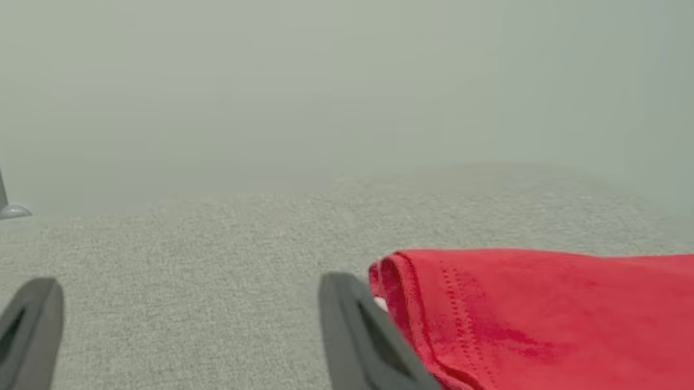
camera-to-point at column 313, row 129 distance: 76.7cm
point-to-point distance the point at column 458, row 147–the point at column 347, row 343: 76.0cm
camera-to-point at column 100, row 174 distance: 70.4cm
